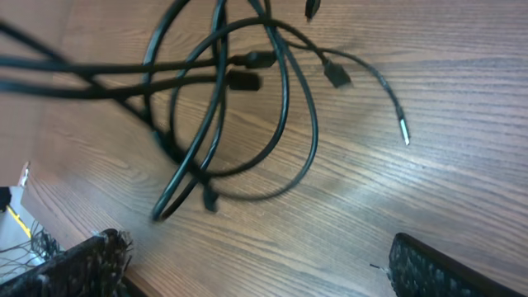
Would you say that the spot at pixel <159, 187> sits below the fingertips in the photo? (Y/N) N
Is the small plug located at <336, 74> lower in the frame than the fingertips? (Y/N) N
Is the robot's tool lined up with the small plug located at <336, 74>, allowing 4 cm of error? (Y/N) N
